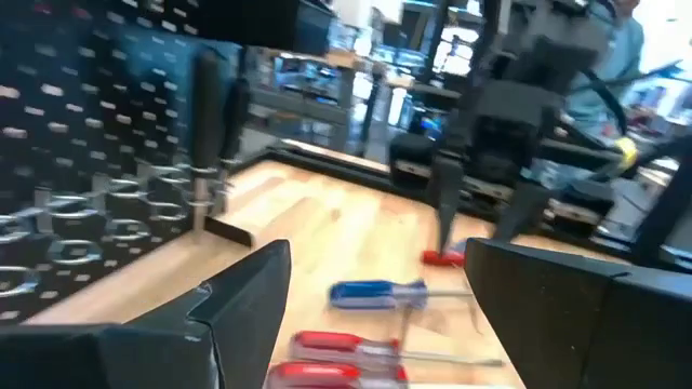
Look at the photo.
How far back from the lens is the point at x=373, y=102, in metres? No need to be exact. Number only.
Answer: 2.63
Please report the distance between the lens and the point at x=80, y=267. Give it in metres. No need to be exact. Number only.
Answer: 0.28
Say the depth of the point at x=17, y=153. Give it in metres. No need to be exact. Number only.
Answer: 0.22
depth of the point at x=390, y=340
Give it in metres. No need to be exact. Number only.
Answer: 0.31
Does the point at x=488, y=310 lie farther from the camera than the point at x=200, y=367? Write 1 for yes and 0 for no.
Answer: 1
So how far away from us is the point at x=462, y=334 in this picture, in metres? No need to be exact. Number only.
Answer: 0.37
